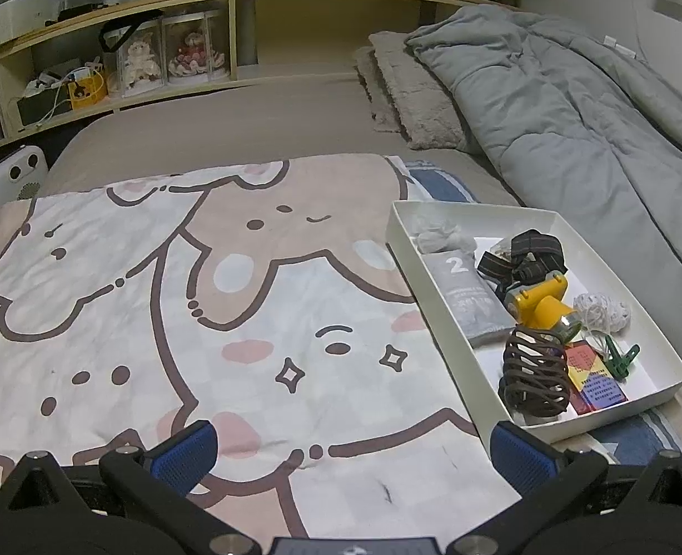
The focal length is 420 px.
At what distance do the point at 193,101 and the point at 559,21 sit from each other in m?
0.956

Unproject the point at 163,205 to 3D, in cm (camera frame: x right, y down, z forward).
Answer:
(-25.9, -11.1, 56.4)

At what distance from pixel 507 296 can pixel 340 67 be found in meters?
1.040

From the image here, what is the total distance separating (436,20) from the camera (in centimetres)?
121.6

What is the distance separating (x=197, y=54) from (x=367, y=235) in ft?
2.860

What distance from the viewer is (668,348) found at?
357 mm

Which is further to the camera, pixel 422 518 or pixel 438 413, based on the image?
pixel 438 413

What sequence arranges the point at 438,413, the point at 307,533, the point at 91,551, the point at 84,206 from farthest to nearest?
the point at 84,206 → the point at 438,413 → the point at 307,533 → the point at 91,551

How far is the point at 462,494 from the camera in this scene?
27.5 cm

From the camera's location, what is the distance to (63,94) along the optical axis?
3.025 feet

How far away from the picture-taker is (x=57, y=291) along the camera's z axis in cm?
42.0

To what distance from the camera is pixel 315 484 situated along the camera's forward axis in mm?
281

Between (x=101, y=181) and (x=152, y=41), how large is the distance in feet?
1.980

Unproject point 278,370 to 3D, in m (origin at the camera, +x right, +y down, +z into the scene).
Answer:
(-0.057, 0.083, 0.365)

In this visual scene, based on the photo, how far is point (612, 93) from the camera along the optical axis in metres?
0.672

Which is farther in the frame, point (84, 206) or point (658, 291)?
point (84, 206)

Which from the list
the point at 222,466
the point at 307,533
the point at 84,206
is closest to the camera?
the point at 307,533

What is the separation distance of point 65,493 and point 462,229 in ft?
1.734

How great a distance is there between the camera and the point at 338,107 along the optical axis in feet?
3.107

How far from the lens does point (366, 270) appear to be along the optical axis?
47.2 centimetres

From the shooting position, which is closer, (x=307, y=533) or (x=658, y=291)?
(x=307, y=533)

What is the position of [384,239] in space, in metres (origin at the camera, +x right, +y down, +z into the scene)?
(0.055, -0.049, 0.529)

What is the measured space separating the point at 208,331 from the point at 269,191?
0.892 ft
